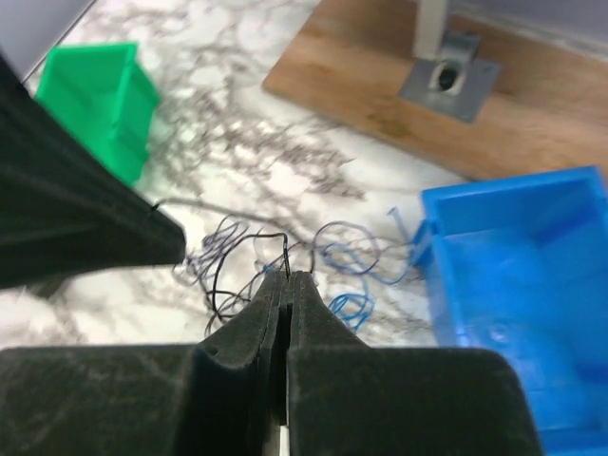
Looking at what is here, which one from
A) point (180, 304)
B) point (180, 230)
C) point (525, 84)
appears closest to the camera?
point (180, 230)

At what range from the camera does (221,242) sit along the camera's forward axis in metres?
0.450

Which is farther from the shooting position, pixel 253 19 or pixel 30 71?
pixel 30 71

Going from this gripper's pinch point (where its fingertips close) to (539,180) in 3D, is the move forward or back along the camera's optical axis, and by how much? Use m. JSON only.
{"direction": "forward", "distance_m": 0.169}

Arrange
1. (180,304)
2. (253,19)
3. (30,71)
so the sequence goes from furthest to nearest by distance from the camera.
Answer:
(30,71) → (253,19) → (180,304)

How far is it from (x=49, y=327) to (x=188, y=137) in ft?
0.949

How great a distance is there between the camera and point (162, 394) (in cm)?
3.1

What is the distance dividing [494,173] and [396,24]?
253 millimetres

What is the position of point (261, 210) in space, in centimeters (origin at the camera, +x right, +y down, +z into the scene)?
(-5.5, -2.4, 45.8)

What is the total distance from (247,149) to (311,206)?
0.388ft

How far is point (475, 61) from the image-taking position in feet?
1.562

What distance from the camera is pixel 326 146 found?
0.477 m

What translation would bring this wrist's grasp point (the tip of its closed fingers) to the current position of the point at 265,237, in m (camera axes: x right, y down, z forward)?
(-0.043, -0.011, 0.298)

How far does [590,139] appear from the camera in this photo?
0.431 meters

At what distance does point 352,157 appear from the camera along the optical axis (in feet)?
1.537

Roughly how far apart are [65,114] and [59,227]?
1.455 ft

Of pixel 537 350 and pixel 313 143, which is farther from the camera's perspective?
pixel 313 143

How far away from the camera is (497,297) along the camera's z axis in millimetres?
394

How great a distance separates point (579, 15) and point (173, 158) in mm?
563

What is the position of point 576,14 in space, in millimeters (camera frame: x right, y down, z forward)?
(351, -281, 481)

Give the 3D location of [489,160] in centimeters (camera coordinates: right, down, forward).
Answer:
(21.5, -8.2, 43.4)

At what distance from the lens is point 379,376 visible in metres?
0.032

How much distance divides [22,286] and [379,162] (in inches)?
15.37

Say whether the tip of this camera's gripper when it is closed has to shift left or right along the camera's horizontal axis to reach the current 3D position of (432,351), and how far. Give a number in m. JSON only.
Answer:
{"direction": "right", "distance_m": 0.017}

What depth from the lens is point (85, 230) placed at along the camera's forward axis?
0.143 m

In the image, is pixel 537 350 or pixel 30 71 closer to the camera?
pixel 537 350

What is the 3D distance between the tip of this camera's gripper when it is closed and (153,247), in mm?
60
